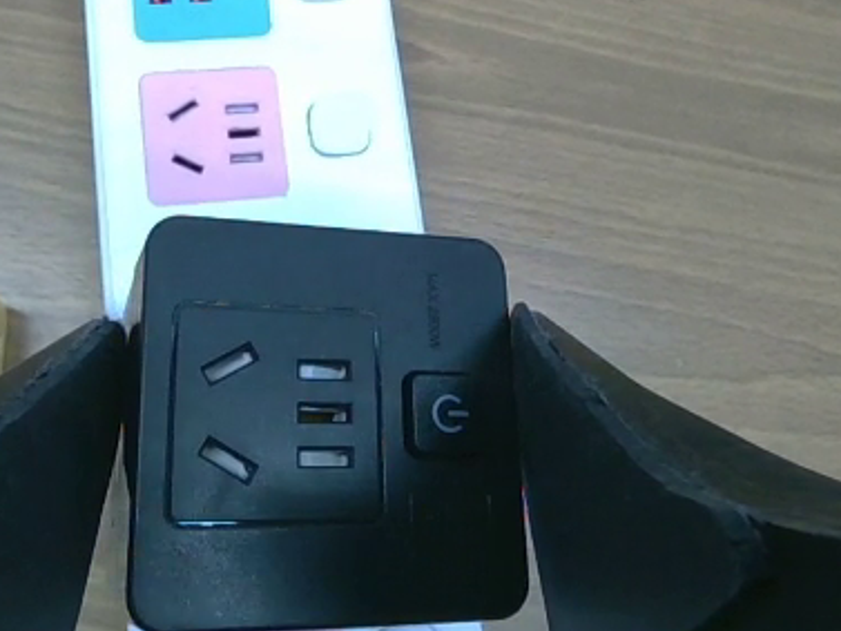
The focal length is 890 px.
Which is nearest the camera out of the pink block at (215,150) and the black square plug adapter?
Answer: the black square plug adapter
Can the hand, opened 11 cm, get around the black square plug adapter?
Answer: yes
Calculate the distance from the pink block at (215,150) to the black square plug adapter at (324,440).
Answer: 10.2 cm
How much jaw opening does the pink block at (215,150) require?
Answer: 3.2 cm
